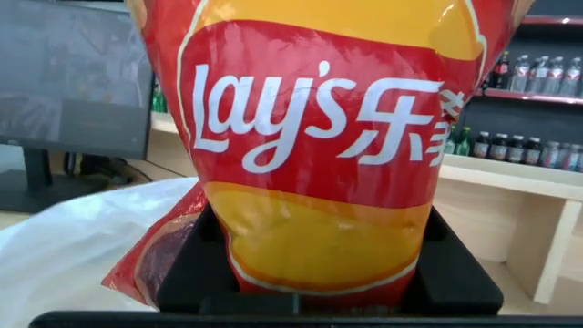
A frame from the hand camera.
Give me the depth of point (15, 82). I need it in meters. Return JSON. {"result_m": 0.551}
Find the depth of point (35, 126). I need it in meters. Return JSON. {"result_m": 0.563}
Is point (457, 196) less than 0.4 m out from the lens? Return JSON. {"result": false}
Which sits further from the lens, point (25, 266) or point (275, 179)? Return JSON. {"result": "point (25, 266)"}
